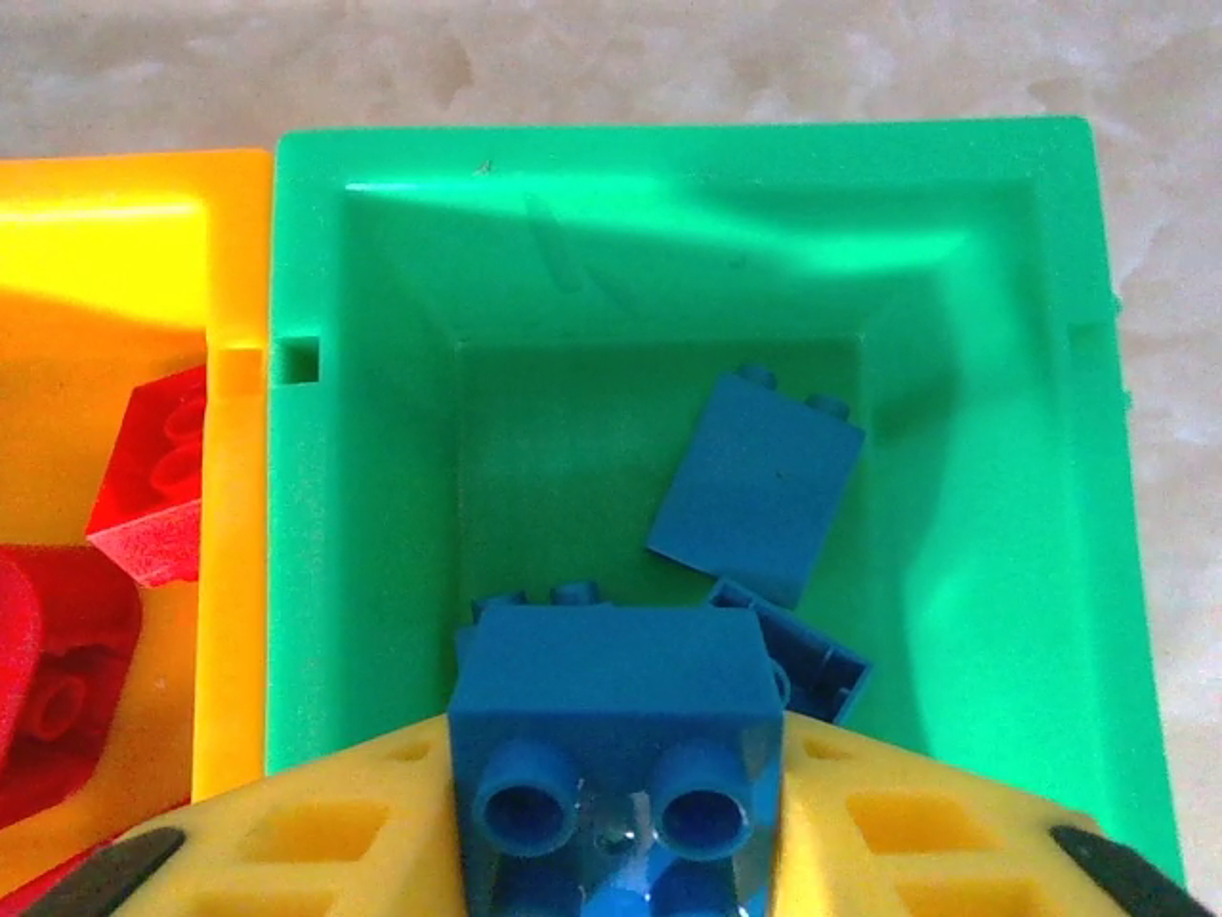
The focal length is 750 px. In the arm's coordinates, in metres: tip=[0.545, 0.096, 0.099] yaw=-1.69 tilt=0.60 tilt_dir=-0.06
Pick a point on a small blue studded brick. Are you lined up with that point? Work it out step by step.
Small blue studded brick: pixel (615, 698)
Where the gripper would land, going straight down: (616, 750)
Gap right in the picture ≈ 0.001 m
Gap up in the picture ≈ 0.010 m
Picture right, in the arm's axes = (cos(yaw), sin(yaw)) = (cos(-1.69), sin(-1.69)) = (-0.119, -0.993)
Picture up, in the arm's axes = (-sin(yaw), cos(yaw)) = (0.993, -0.119)
Move = gap right · picture right + gap up · picture up = 0.001 · (-0.119, -0.993) + 0.010 · (0.993, -0.119) = (0.010, -0.002) m
New position = tip + move = (0.545, 0.096) + (0.010, -0.002) = (0.555, 0.094) m
Distance to move = √(0.010² + (-0.002)²) = 0.010 m
Lined up (within 0.02 m)? 0.010 < 0.02, so yes
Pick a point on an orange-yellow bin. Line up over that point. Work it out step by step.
Orange-yellow bin: pixel (115, 249)
Where the gripper would land, going straight down: (616, 750)
Gap right in the picture ≈ -0.081 m
Gap up in the picture ≈ 0.075 m
Picture right, in the arm's axes = (cos(yaw), sin(yaw)) = (cos(-1.69), sin(-1.69)) = (-0.119, -0.993)
Picture up, in the arm's axes = (-sin(yaw), cos(yaw)) = (0.993, -0.119)
Move = gap right · picture right + gap up · picture up = -0.081 · (-0.119, -0.993) + 0.075 · (0.993, -0.119) = (0.084, 0.072) m
New position = tip + move = (0.545, 0.096) + (0.084, 0.072) = (0.629, 0.168) m
Distance to move = √(0.084² + 0.072²) = 0.111 m
Lined up already (within 0.02 m)? 0.111 ≥ 0.02, so no
